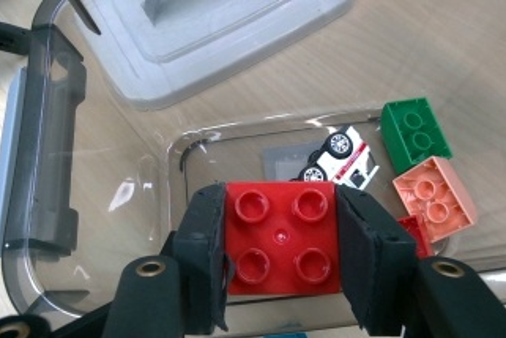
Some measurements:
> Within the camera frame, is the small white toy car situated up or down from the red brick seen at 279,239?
up
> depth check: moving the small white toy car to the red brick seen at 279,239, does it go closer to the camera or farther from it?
closer
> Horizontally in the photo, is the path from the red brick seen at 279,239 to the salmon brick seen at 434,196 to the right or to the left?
right
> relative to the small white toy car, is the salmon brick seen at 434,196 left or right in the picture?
right
